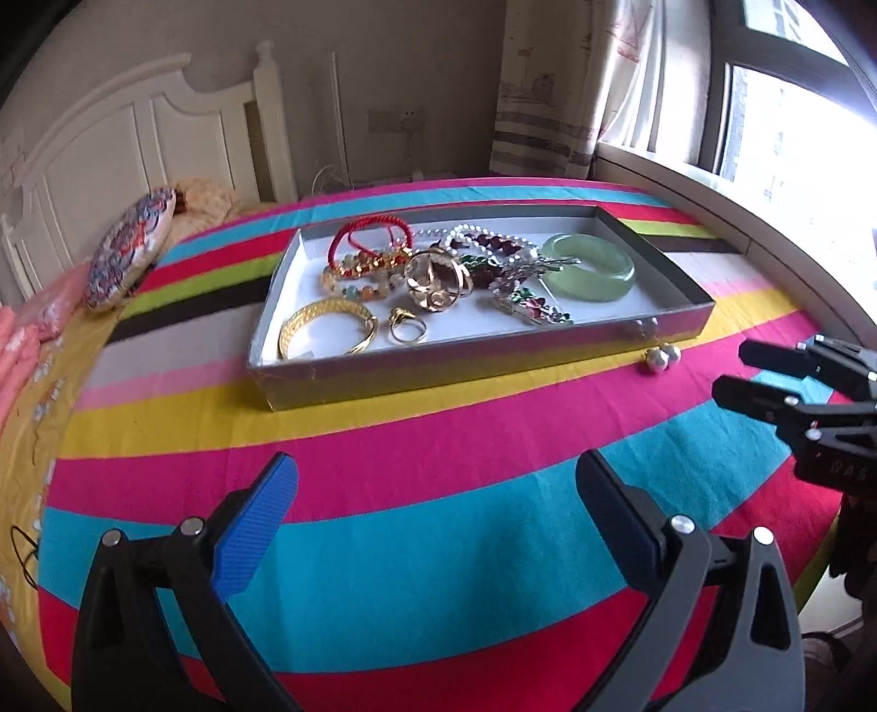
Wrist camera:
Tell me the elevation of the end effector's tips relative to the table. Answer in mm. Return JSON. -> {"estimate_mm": 16}
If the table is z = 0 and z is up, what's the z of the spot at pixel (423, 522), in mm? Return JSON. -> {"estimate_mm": 0}
